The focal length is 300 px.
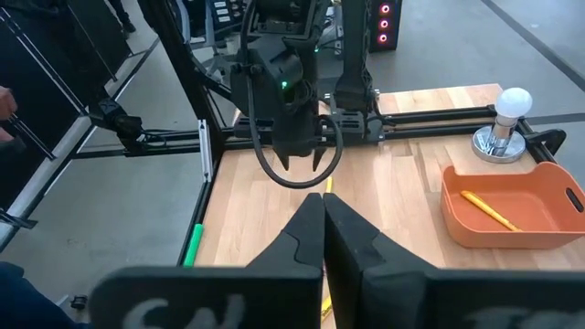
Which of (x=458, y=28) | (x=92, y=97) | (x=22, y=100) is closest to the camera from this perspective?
(x=92, y=97)

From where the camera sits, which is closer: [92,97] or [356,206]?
[356,206]

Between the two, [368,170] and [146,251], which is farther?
[146,251]

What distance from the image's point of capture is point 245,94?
32.1 cm

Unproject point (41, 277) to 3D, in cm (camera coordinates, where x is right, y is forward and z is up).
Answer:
(-130.1, 153.5, -61.3)

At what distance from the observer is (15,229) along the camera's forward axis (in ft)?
5.896

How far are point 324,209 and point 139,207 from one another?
6.360 feet

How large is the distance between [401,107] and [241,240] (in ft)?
1.776

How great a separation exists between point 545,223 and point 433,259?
0.691 ft

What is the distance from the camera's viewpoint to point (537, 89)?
1942 mm

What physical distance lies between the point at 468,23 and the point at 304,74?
10.247ft

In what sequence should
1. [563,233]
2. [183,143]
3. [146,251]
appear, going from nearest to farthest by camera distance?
[563,233]
[183,143]
[146,251]

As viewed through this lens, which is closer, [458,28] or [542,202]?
[542,202]

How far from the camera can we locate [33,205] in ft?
6.265

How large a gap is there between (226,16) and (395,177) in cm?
167.3

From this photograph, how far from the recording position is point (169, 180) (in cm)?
189.7

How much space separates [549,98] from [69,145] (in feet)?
11.117

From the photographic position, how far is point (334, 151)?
28.50 inches

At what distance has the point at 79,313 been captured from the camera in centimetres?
135.8

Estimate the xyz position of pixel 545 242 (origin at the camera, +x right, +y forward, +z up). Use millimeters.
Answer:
(407, 462, -129)

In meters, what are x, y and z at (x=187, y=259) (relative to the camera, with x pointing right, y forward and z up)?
(-0.195, 0.567, -0.189)

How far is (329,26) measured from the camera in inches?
97.60

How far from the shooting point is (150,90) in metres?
2.633
